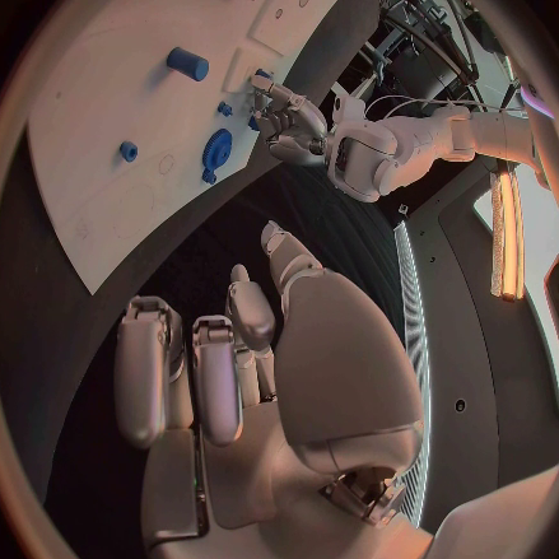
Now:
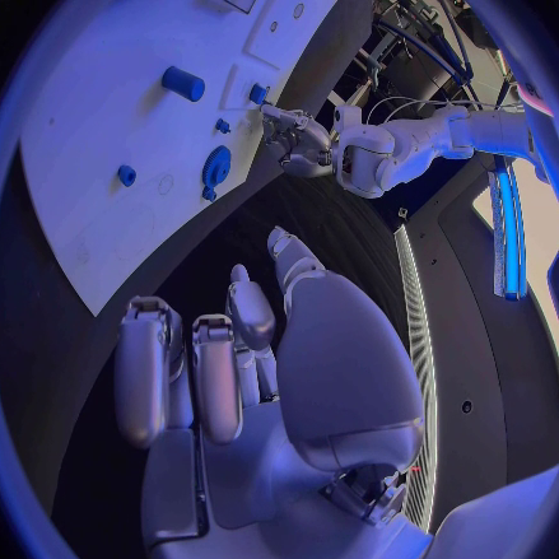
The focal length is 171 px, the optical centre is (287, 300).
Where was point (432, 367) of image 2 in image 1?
[427, 365]
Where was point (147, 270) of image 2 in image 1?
[144, 251]
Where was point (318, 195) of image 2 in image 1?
[319, 186]
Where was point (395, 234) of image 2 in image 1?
[395, 231]
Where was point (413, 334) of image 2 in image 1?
[409, 332]
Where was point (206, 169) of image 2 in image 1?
[207, 152]
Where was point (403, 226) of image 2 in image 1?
[403, 222]
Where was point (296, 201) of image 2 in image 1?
[296, 191]
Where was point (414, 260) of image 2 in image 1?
[413, 257]
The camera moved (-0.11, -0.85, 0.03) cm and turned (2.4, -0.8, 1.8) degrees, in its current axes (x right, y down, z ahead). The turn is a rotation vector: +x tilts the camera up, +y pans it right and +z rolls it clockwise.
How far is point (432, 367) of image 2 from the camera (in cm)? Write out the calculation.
Match in image 1: (427, 365)
Lens distortion: too large to triangulate
Depth: about 104.6 cm
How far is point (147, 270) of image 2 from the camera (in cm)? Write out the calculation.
Match in image 1: (144, 251)
Lens distortion: too large to triangulate
Depth: about 22.7 cm
